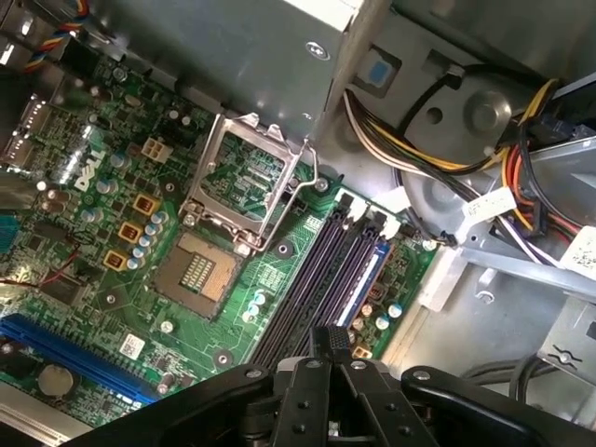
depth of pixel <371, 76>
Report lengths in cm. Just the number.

22.0

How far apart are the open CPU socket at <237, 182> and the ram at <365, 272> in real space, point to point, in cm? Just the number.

8.9

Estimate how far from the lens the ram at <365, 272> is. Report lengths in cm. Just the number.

19.4

